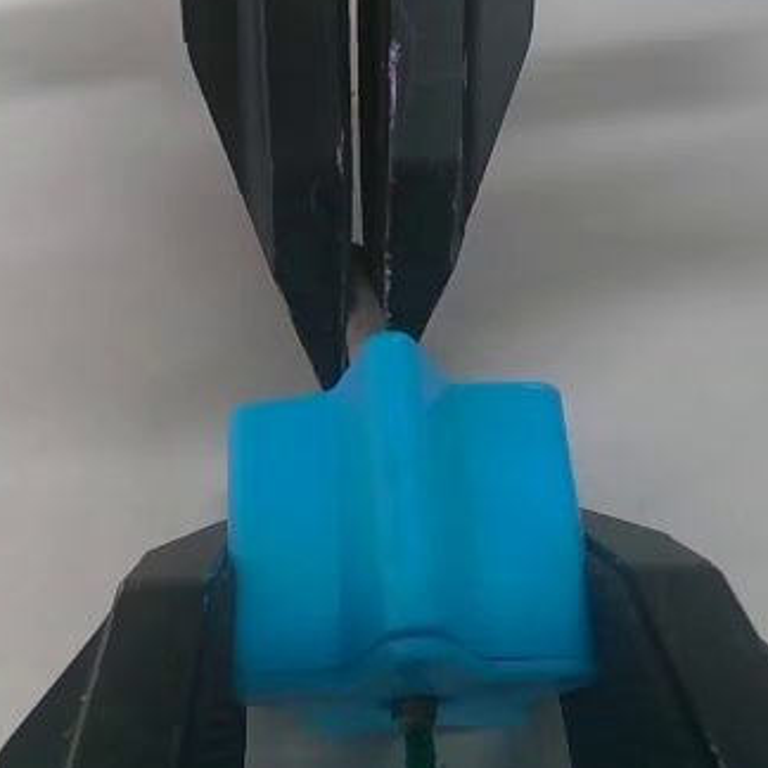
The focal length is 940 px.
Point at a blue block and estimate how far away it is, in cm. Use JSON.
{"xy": [399, 551], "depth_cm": 7.5}
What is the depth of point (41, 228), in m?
0.128
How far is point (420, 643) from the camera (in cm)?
7.2
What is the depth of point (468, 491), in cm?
8.0
